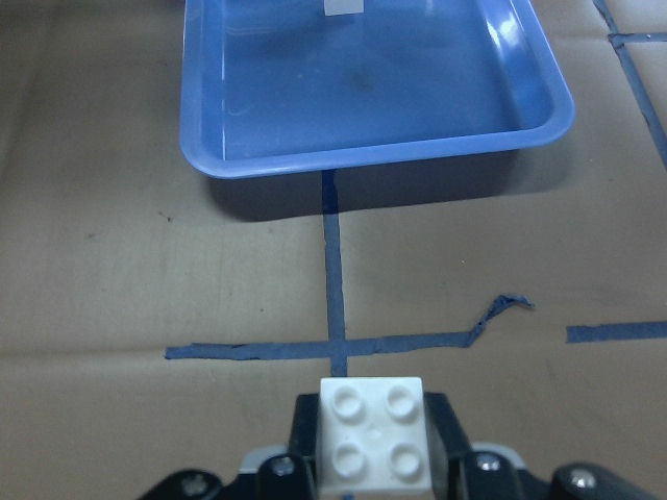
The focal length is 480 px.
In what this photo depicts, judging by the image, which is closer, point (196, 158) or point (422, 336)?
point (422, 336)

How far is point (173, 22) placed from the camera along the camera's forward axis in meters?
0.409

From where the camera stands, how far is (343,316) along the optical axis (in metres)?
0.291

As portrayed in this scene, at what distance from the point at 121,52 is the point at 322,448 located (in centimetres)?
37.7

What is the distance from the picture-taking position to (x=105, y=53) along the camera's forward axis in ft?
1.289

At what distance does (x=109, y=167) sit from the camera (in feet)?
1.125

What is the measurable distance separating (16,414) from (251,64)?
0.944ft

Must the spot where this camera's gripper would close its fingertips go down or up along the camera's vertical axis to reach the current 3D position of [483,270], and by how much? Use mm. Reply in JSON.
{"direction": "up", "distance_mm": 46}

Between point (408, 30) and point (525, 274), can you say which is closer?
point (525, 274)

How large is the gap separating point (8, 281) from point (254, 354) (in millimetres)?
167

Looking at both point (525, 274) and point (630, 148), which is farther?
point (630, 148)

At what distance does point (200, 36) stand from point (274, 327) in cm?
22.7

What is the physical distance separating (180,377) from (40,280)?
11.6 cm

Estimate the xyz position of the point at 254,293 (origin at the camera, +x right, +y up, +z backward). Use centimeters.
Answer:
(-4.9, -2.6, -29.8)

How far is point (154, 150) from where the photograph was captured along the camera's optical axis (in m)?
0.349

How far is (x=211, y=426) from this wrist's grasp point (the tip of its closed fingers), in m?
0.136

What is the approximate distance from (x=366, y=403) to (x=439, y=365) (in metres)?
0.141

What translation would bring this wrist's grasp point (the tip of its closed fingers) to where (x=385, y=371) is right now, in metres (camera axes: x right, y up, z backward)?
(0.016, -0.010, -0.115)

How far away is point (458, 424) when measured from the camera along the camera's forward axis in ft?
0.442

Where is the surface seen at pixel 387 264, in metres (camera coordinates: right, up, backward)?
(0.033, -0.008, -0.305)

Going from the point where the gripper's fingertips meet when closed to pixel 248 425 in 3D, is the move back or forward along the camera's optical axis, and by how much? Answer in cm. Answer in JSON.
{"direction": "forward", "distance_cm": 10.4}

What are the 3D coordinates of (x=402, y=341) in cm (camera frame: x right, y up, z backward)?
(4.0, -5.2, -28.3)

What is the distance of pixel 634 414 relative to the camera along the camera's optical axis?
0.262 m

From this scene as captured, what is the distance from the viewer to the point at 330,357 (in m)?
0.280

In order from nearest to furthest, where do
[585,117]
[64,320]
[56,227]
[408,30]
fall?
[64,320] → [56,227] → [585,117] → [408,30]

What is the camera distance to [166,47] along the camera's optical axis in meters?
0.395

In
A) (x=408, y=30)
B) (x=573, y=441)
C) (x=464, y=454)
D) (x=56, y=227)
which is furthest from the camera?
(x=408, y=30)
